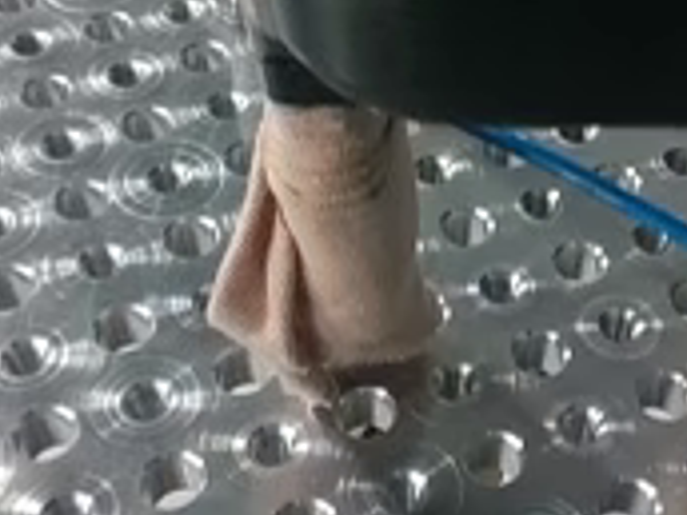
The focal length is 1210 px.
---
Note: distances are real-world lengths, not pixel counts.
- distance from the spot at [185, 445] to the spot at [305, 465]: 1.7 cm
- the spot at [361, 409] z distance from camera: 18.0 cm
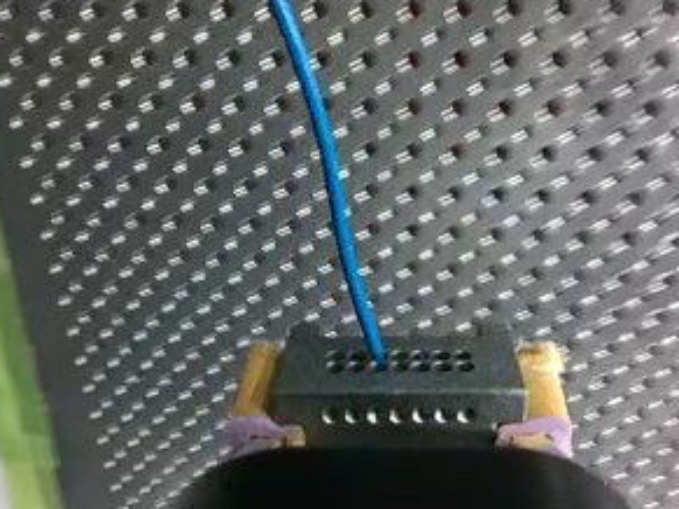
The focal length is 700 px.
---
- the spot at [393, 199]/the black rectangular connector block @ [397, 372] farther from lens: the spot at [393, 199]
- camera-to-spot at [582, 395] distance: 35.6 cm
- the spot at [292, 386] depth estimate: 10.8 cm
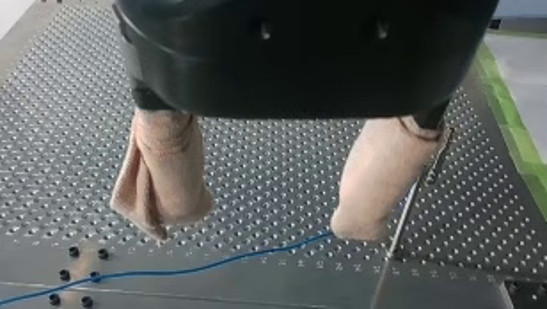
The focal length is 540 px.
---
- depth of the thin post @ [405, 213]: 55.9 cm
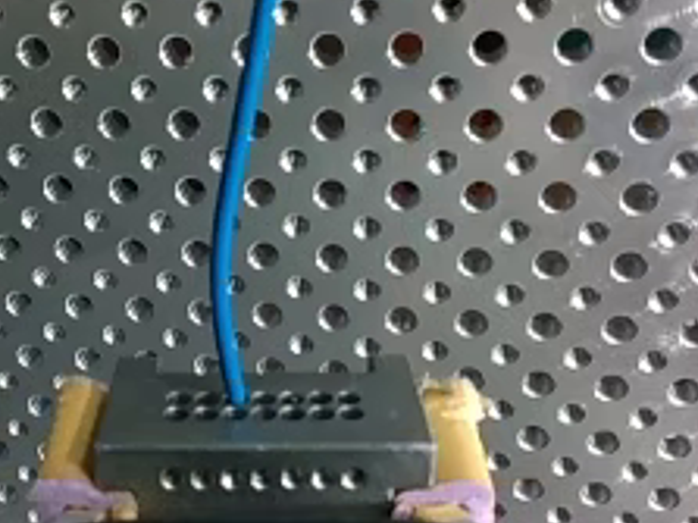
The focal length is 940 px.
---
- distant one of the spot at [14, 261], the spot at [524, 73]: the spot at [14, 261]
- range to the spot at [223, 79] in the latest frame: 24.5 cm
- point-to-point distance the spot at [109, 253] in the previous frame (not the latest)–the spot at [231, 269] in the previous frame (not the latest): 13.0 cm
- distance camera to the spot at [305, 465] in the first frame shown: 17.4 cm
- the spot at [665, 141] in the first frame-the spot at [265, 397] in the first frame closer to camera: the spot at [265, 397] in the first frame
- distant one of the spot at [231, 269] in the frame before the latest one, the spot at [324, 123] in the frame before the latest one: the spot at [324, 123] in the frame before the latest one
